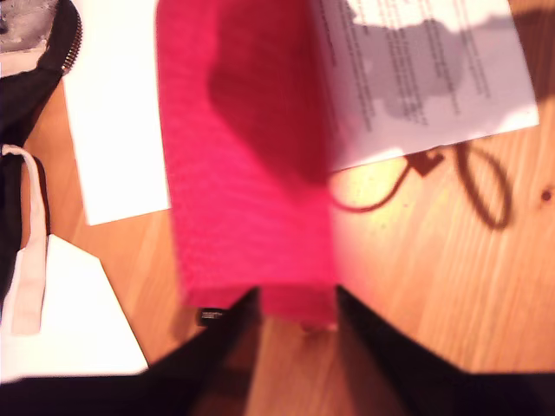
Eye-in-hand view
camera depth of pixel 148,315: 10.1 in
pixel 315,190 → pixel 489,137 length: 4.6 in
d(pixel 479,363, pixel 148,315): 8.3 in
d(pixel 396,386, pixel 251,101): 8.4 in
